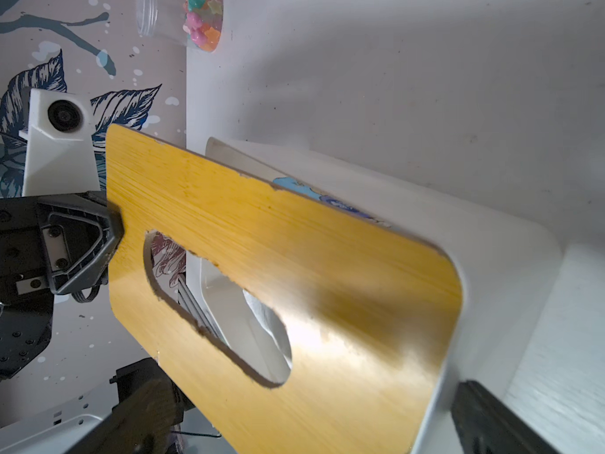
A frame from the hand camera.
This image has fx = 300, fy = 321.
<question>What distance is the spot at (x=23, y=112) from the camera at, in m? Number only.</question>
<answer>0.537</answer>
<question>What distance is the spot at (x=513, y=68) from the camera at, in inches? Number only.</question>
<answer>5.6</answer>
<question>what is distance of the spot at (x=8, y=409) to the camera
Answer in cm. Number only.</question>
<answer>63.7</answer>
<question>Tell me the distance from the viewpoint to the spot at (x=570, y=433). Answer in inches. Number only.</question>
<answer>5.2</answer>
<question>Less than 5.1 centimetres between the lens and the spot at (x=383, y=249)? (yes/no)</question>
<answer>no</answer>
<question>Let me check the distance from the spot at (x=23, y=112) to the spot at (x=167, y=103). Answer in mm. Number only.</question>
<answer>239</answer>
